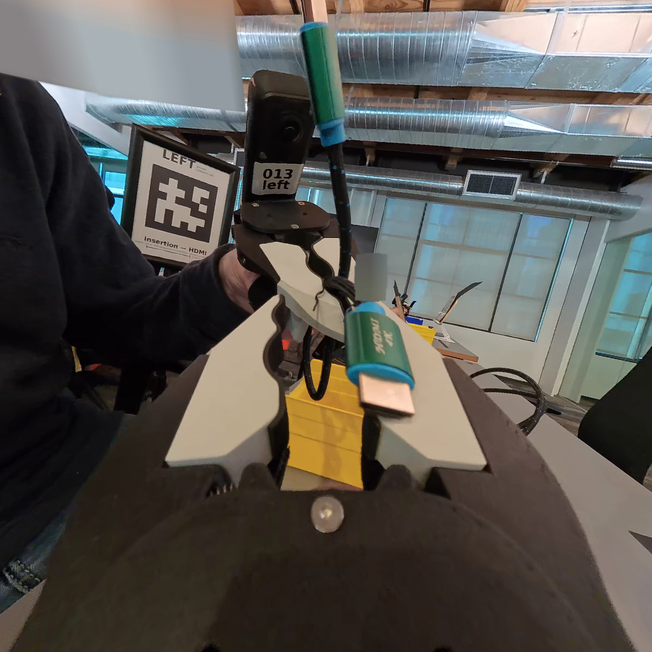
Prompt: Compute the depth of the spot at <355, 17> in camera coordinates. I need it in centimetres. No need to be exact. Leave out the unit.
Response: 214

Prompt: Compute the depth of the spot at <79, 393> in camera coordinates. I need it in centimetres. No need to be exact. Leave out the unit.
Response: 148

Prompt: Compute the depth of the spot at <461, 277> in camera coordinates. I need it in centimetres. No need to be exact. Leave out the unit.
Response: 485

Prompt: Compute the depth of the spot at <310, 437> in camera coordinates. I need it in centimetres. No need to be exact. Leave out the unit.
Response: 36

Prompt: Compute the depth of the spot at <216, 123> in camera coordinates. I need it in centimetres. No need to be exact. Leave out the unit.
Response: 351

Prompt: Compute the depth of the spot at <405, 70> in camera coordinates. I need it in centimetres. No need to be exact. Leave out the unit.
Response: 228

